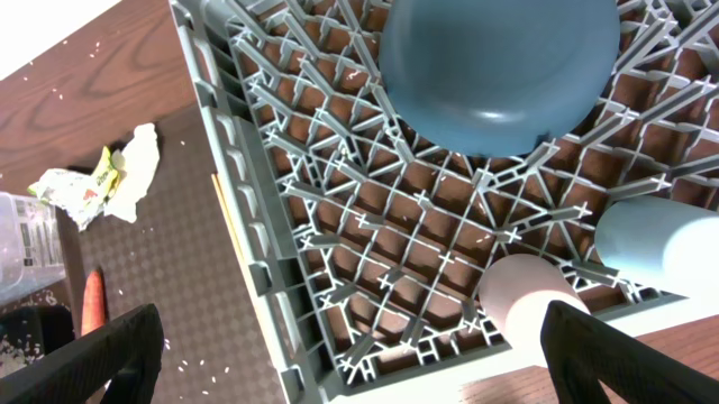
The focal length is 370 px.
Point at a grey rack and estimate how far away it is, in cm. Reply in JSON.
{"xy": [271, 35], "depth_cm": 43.3}
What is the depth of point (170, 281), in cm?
45.4
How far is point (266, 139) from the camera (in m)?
0.42
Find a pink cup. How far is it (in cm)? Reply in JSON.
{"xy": [522, 282], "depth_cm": 27.6}
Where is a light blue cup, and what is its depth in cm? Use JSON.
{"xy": [657, 233], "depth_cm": 24.6}
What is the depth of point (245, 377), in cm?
41.6
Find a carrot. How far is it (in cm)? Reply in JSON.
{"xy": [93, 303], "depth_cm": 46.3}
